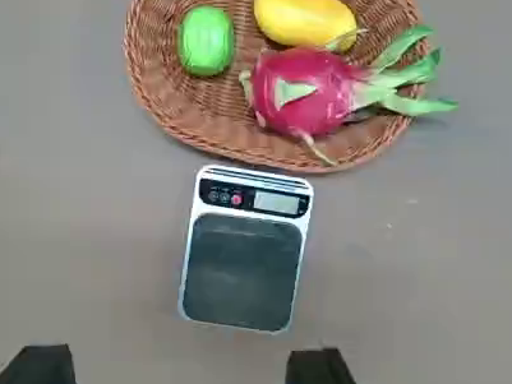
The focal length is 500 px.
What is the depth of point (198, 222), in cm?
61.9
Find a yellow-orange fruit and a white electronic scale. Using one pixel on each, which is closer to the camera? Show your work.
Yellow-orange fruit: at (304, 18), depth ~ 54.6 cm
White electronic scale: at (244, 249), depth ~ 62.2 cm
Depths: 54.6 < 62.2
Answer: yellow-orange fruit
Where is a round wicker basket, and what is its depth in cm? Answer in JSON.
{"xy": [176, 109], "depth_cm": 60.0}
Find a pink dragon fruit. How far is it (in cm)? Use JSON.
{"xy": [304, 93], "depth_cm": 49.6}
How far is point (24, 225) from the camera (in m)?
0.65
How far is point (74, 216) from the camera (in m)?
0.65
